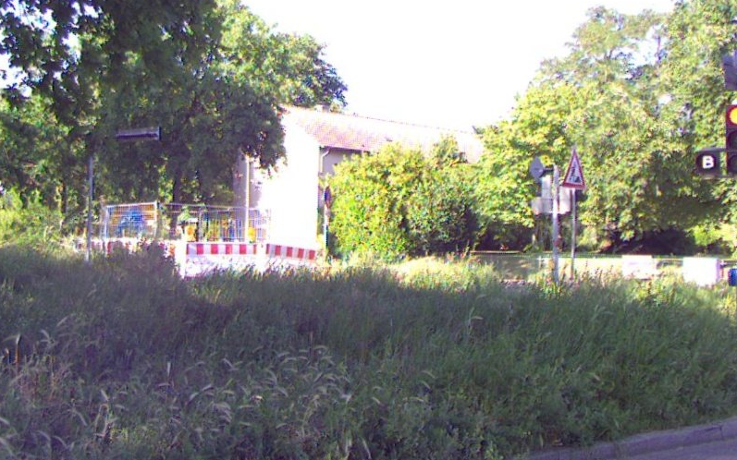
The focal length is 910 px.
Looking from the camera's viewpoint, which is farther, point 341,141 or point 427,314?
point 341,141

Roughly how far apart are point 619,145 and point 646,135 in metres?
1.03

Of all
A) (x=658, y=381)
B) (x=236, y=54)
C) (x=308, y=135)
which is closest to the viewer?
(x=658, y=381)

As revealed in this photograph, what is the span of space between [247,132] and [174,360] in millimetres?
25597

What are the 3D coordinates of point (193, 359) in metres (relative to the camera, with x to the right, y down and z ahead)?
(-1.34, 0.95, 6.85)

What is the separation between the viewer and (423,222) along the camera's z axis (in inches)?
1846

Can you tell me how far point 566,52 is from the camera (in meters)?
56.5

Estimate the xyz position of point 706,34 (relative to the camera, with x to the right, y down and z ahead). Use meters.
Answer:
(10.85, -6.19, 32.17)

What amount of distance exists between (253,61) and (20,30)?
26.2 m

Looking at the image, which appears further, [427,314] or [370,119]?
[370,119]

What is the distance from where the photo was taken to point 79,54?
7.42 m

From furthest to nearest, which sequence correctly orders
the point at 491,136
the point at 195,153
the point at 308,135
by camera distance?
1. the point at 308,135
2. the point at 491,136
3. the point at 195,153

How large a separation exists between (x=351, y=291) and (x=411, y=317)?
122 centimetres

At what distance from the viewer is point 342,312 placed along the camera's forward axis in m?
8.77

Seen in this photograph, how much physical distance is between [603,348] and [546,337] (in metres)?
0.48

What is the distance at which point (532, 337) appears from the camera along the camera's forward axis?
8099 mm

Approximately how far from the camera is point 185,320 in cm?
851

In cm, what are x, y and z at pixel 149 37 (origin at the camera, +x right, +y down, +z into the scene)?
(-181, -152, 730)

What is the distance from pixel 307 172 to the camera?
2313 inches

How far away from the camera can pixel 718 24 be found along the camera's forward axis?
3245cm

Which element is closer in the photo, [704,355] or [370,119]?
[704,355]

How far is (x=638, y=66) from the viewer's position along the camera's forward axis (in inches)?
2293

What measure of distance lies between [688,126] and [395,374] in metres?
31.0
